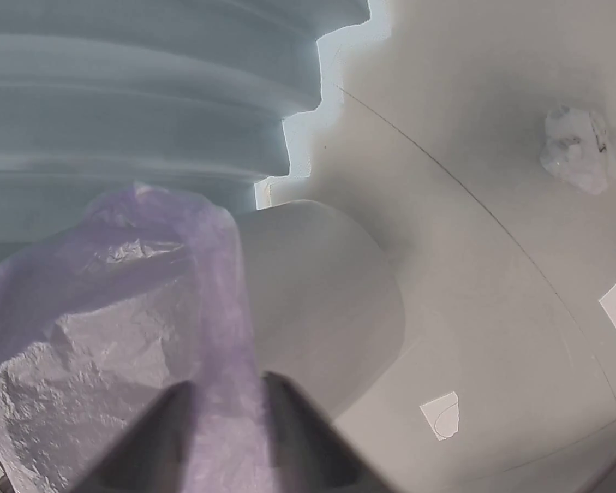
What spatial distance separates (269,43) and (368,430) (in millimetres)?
779

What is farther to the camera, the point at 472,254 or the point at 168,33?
the point at 472,254

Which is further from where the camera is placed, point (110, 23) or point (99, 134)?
point (99, 134)

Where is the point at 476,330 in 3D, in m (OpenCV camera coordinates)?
(0.260, 0.123, 0.409)

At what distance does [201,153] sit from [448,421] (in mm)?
648

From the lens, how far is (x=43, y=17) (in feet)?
0.601

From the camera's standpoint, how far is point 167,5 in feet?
0.970

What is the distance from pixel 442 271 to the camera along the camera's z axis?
0.446 m

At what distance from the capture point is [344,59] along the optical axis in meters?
0.519

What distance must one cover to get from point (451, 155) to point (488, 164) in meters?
0.058

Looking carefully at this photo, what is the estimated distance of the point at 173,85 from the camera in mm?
399

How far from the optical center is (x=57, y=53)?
8.92 inches

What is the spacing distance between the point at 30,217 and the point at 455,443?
88.6 cm

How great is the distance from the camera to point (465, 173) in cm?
40.4

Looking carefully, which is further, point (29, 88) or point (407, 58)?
point (407, 58)

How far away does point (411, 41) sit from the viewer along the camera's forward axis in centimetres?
41.8

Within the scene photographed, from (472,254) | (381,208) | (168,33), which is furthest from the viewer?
(381,208)

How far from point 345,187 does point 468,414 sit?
0.457 metres

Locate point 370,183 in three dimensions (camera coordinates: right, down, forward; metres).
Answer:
(0.117, -0.115, 0.527)

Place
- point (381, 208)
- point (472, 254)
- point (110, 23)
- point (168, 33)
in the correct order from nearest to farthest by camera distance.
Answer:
1. point (110, 23)
2. point (168, 33)
3. point (472, 254)
4. point (381, 208)

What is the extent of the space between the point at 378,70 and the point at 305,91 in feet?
0.466

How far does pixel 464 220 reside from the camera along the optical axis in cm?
41.4

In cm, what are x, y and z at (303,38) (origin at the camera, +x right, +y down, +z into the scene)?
(1.1, -40.2, 48.3)
